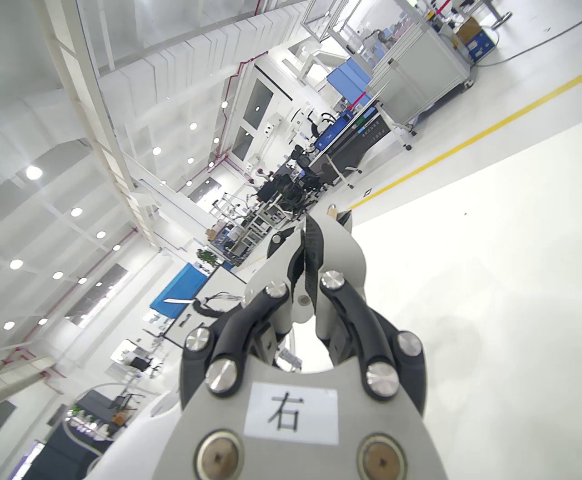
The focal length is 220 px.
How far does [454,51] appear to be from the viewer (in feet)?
7.137

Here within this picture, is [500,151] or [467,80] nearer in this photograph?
[500,151]

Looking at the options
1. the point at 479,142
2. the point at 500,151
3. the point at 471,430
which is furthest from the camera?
the point at 479,142

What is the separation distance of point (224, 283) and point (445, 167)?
7.148 ft

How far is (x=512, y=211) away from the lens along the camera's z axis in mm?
273

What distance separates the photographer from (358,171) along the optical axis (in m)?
3.470

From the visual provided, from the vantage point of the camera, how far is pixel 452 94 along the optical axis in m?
2.481

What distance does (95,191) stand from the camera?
4083mm

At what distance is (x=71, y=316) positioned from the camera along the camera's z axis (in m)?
4.683

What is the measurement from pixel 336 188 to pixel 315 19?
2.600 metres

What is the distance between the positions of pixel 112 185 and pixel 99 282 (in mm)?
2682

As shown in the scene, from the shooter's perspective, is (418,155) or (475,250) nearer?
(475,250)

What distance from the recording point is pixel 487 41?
232.6cm

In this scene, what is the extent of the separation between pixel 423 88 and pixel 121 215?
21.585 feet

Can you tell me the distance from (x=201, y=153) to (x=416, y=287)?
699.1 cm

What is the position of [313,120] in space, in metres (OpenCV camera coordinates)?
(0.368, -1.934, 3.967)

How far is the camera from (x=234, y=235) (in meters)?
6.106

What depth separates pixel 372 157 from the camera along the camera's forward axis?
3.499 metres

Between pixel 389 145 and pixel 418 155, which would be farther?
pixel 389 145

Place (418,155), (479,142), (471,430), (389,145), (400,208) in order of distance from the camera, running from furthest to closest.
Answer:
(389,145) → (418,155) → (479,142) → (400,208) → (471,430)

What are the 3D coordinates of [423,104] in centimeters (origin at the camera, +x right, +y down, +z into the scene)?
(159.1, -147.4, 258.3)

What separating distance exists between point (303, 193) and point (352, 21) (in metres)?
3.016

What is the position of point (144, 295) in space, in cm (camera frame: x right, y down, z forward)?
(-375.4, 176.9, 526.1)
